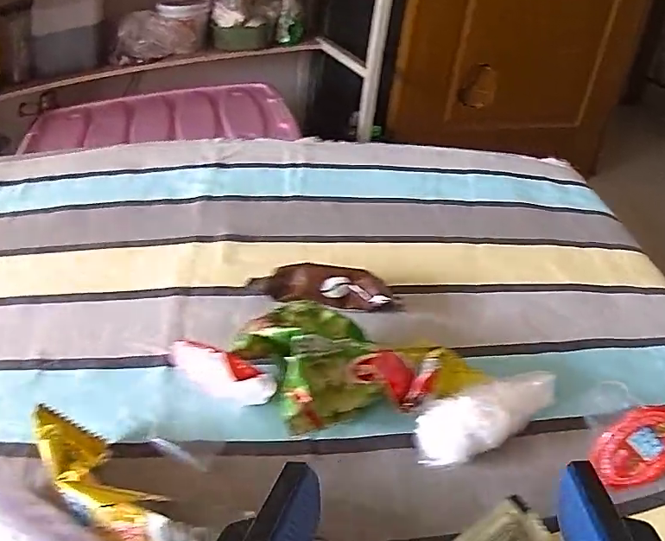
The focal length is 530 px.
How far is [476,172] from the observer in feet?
1.439

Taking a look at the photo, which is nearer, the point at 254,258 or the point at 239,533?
the point at 239,533

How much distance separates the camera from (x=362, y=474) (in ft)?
0.687

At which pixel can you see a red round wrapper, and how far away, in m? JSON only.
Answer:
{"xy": [639, 445], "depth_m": 0.192}

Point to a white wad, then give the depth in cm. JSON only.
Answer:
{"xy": [479, 422], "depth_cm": 20.6}

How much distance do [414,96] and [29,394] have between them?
114.8 centimetres

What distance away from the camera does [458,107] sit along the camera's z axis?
128.4cm

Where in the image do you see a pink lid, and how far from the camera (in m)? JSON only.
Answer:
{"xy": [164, 124], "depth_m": 0.952}

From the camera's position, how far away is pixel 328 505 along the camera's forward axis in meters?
0.198

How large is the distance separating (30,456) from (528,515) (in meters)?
0.218

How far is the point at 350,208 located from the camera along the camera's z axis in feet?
1.235

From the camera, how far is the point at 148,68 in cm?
107.0

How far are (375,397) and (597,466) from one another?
10.4 centimetres

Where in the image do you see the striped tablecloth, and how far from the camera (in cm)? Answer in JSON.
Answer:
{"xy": [17, 283], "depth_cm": 29.7}

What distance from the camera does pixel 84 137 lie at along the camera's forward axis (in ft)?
2.974

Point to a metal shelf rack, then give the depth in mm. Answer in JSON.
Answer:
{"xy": [385, 3], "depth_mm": 932}

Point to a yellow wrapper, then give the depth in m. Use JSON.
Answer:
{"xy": [86, 482], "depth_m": 0.174}

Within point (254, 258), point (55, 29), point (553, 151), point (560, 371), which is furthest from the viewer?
point (553, 151)

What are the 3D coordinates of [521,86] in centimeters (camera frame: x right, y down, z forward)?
(48.5, -50.9, 131.1)

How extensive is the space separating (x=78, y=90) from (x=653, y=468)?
1261mm

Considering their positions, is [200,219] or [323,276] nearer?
[323,276]

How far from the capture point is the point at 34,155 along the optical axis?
428mm

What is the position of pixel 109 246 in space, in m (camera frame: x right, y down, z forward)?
(-0.148, -0.019, 0.329)
